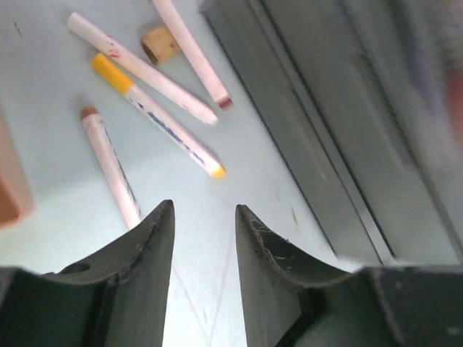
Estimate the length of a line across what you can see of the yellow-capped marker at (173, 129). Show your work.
Physical span ≈ 12.4 cm
Edge pixels: (94, 57), (224, 176)
Span in the image = √((224 - 94)² + (176 - 57)²) = 176 px
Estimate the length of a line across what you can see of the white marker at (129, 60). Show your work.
Physical span ≈ 12.3 cm
Edge pixels: (69, 18), (216, 121)
Span in the image = √((216 - 69)² + (121 - 18)²) = 179 px
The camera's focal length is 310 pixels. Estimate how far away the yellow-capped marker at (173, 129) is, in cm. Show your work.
Distance = focal length · physical span / span in the image = 310 · 12.4 / 176 = 21.8 cm
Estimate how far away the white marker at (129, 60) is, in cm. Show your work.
Distance = focal length · physical span / span in the image = 310 · 12.3 / 179 = 21.3 cm
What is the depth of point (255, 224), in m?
0.11
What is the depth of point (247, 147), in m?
0.26
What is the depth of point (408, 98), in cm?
16.4
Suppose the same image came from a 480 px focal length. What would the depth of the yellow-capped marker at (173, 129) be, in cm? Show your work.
Distance = focal length · physical span / span in the image = 480 · 12.4 / 176 = 33.8 cm
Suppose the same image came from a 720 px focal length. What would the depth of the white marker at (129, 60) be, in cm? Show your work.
Distance = focal length · physical span / span in the image = 720 · 12.3 / 179 = 49.5 cm
